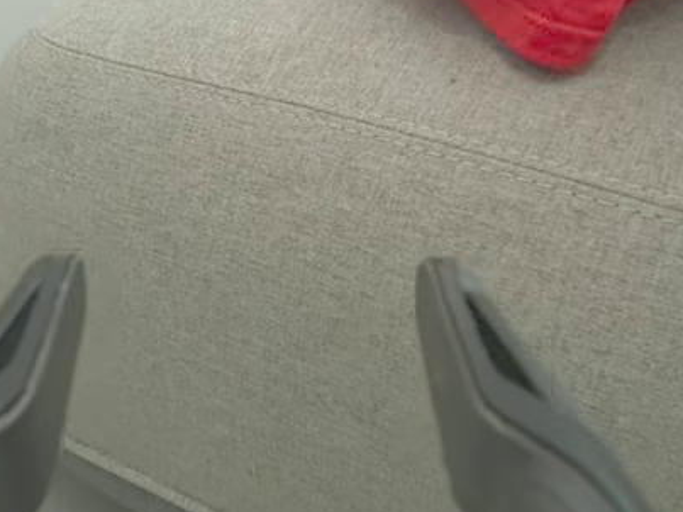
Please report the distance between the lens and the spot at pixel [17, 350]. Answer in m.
0.086 meters.
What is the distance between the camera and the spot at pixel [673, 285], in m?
Roughly 0.274 meters.
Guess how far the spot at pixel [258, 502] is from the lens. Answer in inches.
About 14.9 inches.
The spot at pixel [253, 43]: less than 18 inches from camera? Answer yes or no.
Yes.
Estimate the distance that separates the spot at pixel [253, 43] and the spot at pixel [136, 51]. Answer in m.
Around 0.052 meters.
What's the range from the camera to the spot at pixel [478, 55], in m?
Estimated at 0.321 meters.
